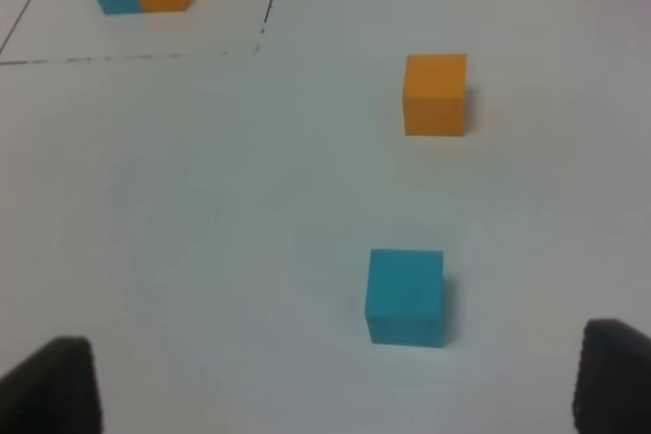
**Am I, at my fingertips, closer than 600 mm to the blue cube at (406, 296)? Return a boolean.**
True

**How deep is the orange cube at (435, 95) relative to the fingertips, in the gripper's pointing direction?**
327 mm.

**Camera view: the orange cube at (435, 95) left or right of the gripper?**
Right.

